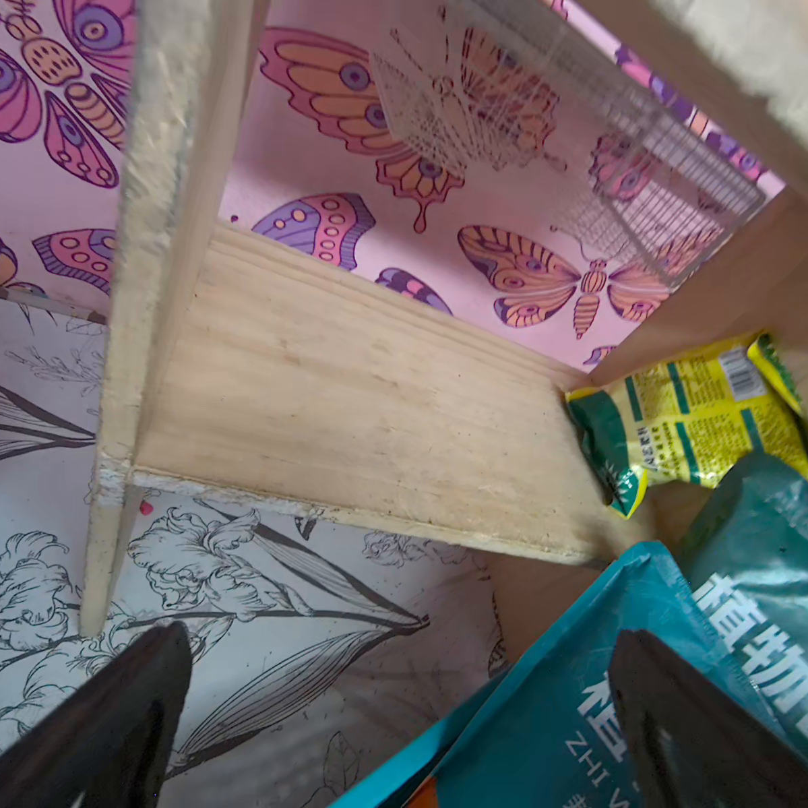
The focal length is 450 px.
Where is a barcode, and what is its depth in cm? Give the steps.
Pixel: (742, 375)
Opposite edges: (732, 349), (751, 398)
Span in the image = sqrt((751 - 732)^2 + (398 - 349)^2) = 53 px
Actual span ≈ 3.5 cm
Distance from the camera = focal length * actual span / span in the image = 450 * 3.5 / 53 = 29.7 cm
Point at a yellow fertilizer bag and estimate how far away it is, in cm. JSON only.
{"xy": [711, 406], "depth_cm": 31.5}
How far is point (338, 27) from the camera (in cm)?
35.2
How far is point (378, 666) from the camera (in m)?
0.40
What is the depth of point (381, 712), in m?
0.38
